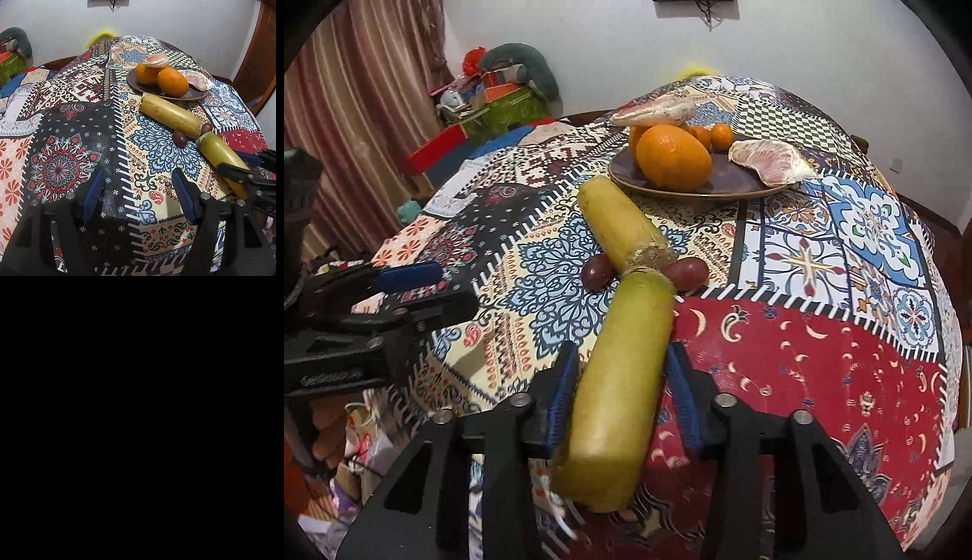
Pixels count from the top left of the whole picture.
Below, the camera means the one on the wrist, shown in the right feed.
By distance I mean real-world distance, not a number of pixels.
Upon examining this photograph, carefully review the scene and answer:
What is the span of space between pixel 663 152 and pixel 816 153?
0.287 meters

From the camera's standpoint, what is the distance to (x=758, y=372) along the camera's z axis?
11.4cm

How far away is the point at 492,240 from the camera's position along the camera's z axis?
211mm

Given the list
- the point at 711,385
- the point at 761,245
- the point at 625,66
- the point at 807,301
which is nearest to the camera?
the point at 711,385

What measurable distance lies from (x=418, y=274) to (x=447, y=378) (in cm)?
8.0

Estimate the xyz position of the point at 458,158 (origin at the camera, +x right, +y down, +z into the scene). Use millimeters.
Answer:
(-685, -539, 878)

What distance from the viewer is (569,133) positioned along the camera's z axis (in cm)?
34.5

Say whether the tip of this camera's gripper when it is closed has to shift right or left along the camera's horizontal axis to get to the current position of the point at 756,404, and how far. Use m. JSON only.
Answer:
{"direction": "right", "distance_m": 0.062}

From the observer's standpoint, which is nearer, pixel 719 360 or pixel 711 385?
pixel 711 385

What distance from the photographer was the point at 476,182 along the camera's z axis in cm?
35.7

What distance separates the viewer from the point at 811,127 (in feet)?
1.152

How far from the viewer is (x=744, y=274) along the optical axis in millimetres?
153

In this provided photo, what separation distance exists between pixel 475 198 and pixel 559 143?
0.448ft

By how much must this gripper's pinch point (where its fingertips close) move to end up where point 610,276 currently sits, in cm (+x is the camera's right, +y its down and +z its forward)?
(-0.7, -4.2, 4.2)

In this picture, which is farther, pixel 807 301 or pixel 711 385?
pixel 807 301

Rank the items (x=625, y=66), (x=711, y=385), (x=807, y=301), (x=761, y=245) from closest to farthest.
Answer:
1. (x=711, y=385)
2. (x=807, y=301)
3. (x=761, y=245)
4. (x=625, y=66)

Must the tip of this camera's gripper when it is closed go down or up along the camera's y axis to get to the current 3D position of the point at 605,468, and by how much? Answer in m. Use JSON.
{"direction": "down", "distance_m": 0.023}

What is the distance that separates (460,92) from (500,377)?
200.2 cm

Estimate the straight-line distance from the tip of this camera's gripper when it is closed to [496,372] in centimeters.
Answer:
7.4

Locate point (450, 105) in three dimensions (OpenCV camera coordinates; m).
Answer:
(-1.143, -1.206, 1.201)

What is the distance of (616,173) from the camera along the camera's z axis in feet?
0.816

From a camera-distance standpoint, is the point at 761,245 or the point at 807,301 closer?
the point at 807,301

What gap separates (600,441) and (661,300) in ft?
0.226

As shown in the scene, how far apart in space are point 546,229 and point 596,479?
7.70 inches

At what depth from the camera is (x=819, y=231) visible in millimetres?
164

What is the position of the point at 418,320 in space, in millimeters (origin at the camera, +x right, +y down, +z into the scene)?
(-97, 17, 100)

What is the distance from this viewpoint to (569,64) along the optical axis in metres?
1.170
